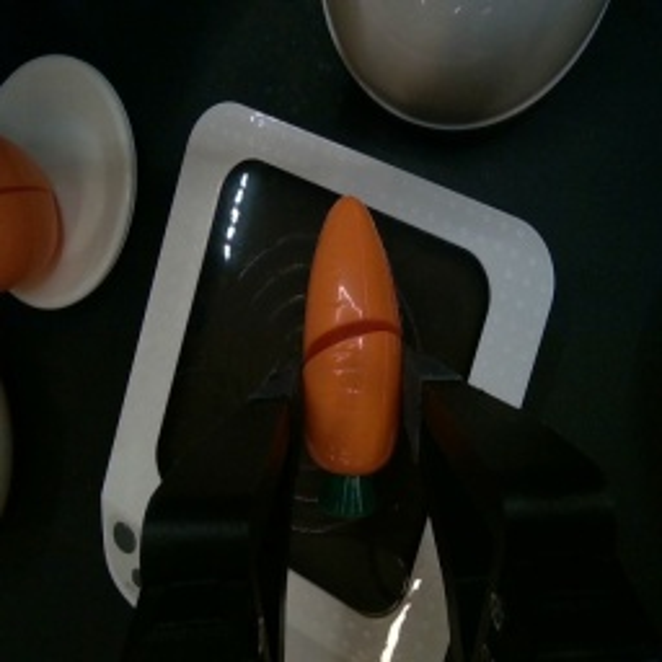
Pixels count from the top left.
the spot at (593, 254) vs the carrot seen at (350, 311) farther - The spot at (593, 254)
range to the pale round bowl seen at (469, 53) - 0.15 m
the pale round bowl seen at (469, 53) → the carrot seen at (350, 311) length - 0.09 m
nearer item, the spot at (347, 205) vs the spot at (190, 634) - The spot at (190, 634)
